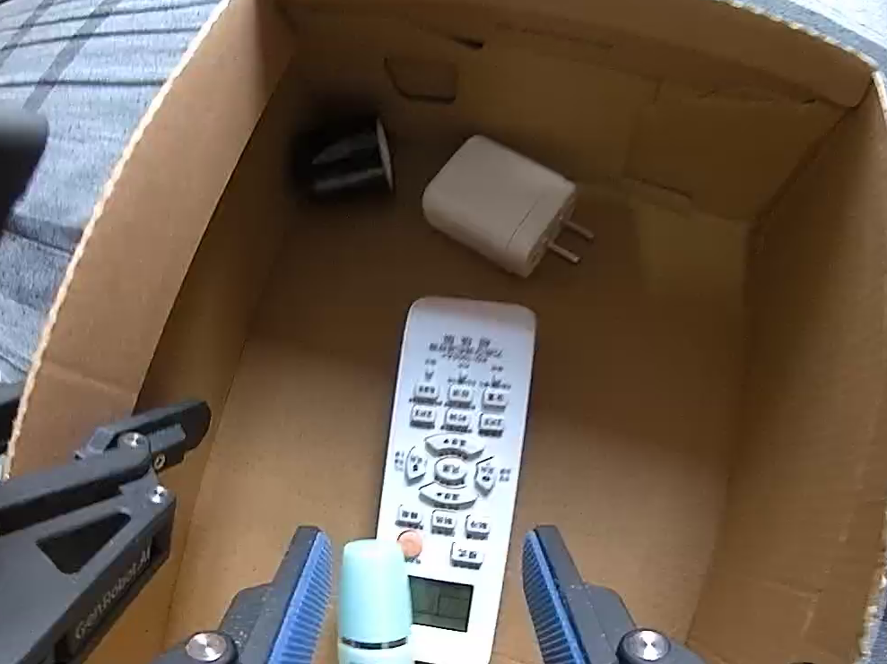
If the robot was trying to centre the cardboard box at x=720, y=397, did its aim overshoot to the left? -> yes
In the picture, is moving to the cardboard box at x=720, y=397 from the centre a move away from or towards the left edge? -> away from
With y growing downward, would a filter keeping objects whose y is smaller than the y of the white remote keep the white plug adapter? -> yes
